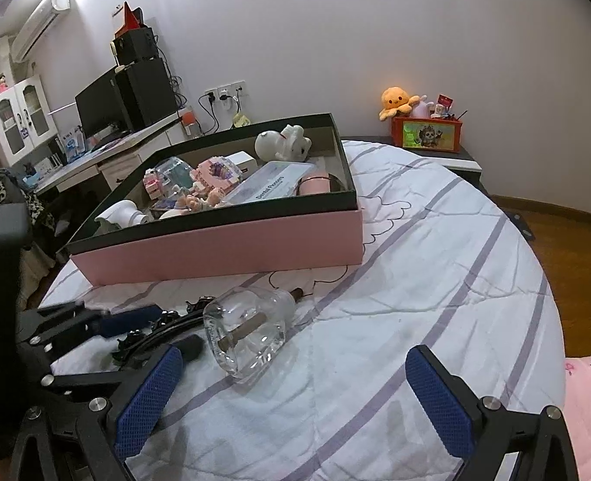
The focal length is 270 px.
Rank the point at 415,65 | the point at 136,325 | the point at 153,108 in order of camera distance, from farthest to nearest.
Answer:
the point at 153,108 → the point at 415,65 → the point at 136,325

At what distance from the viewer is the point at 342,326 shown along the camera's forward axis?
152 millimetres

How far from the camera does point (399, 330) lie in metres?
0.141

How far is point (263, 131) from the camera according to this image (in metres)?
0.355

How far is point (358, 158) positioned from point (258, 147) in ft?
0.424

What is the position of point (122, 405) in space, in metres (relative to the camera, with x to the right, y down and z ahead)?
(-0.053, 0.048, 0.057)

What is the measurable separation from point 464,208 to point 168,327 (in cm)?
27.3

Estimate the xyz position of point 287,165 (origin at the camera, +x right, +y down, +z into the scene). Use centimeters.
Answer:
(-0.8, -7.6, 26.3)

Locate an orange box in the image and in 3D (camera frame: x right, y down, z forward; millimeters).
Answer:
(428, 134), at (594, -494, 1042)

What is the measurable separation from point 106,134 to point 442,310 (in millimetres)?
2125

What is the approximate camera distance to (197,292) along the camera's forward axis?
0.645 feet

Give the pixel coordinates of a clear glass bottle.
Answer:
(249,329)

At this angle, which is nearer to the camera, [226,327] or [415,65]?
[226,327]

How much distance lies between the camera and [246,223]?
0.174 metres

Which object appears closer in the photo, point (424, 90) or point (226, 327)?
point (226, 327)

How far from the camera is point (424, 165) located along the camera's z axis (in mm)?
294

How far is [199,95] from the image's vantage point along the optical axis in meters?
1.317

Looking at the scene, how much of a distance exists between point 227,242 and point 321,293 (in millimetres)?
74

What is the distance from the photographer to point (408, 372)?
0.332 ft
